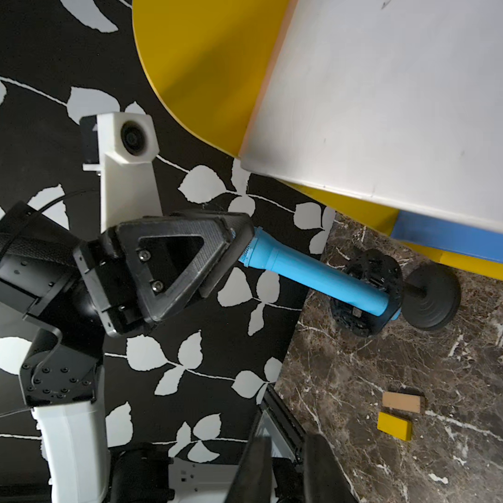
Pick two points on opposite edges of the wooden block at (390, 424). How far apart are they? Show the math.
Actual size ~ 5.7 cm
Edges: (378, 420), (411, 432)
Apparent size = sqrt((411 - 378)**2 + (432 - 420)**2) = 35 px
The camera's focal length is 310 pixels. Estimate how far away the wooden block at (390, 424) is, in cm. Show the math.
Depth = focal length * actual size / apparent size = 310 * 5.7 / 35 = 50.5 cm
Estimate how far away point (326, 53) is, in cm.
19.5
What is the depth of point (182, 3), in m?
0.295
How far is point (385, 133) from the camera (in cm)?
12.7
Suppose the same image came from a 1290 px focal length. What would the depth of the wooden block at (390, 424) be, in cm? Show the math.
Depth = focal length * actual size / apparent size = 1290 * 5.7 / 35 = 210.1 cm
